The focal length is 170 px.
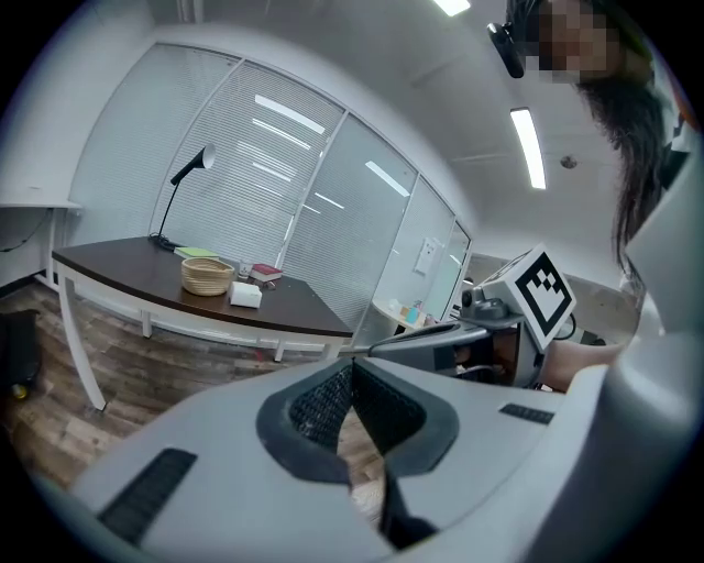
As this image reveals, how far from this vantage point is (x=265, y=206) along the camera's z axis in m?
1.134

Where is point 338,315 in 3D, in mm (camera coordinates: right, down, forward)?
(-144, 383, 1739)

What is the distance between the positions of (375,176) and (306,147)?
73.3 centimetres

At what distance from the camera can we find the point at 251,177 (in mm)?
1019

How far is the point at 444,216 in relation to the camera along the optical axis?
228.3cm

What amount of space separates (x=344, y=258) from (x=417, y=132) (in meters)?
1.920

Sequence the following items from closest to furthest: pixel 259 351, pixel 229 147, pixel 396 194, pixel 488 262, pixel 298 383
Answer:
pixel 298 383 < pixel 229 147 < pixel 259 351 < pixel 396 194 < pixel 488 262

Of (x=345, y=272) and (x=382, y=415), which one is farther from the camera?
(x=345, y=272)

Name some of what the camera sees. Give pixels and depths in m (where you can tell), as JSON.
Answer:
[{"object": "basket", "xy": [207, 275], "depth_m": 0.428}, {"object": "desk lamp", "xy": [187, 172]}]

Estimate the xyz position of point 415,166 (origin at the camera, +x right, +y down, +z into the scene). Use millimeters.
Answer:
(772, -1373, 1723)

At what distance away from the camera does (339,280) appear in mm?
1638

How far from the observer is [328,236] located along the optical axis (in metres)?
1.461

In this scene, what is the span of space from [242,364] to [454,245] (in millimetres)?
3352

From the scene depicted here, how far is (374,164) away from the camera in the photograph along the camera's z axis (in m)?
1.488

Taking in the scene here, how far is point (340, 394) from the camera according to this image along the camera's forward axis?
0.277ft

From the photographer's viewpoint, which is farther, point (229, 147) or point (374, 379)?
point (229, 147)

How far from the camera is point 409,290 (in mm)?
2247

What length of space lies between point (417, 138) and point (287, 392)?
8.532 ft
